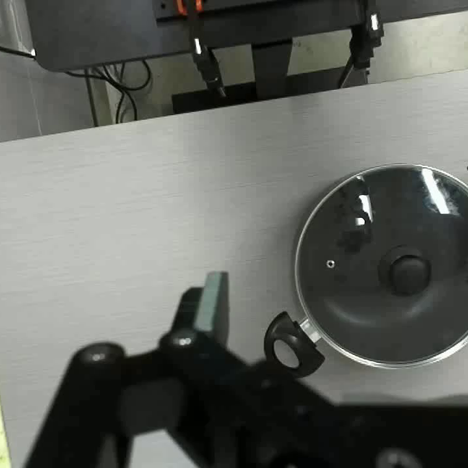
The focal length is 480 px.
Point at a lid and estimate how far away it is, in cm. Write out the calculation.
Location: (370, 312)
Edges: (364, 362), (427, 167)
Size in the image = sqrt((427 - 364)**2 + (362 - 167)**2) = 205 px
Physical size ~ 25.0 cm
Depth = focal length * physical size / size in the image = 480 * 25.0 / 205 = 58.5 cm
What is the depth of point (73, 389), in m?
0.10
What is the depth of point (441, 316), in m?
0.58
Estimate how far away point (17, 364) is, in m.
0.74
